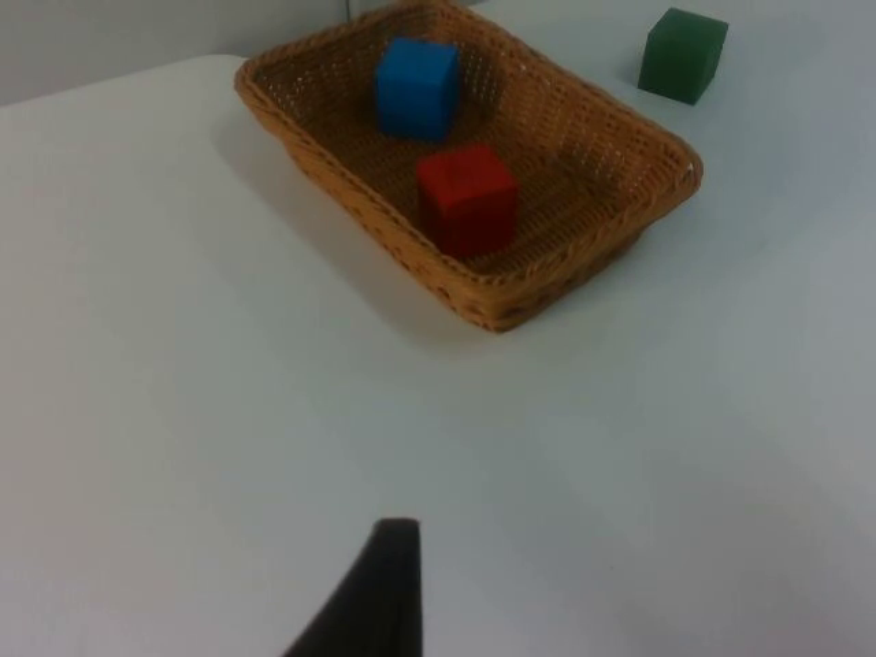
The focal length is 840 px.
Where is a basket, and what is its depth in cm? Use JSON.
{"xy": [600, 171], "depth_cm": 58.0}
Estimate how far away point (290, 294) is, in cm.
53.9
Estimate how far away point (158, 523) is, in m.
0.43
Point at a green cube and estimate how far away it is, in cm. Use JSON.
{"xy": [686, 41], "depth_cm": 64.8}
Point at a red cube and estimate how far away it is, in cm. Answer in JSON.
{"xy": [467, 185], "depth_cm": 51.5}
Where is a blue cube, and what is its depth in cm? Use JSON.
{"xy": [418, 71], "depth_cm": 59.4}
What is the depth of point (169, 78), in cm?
69.6
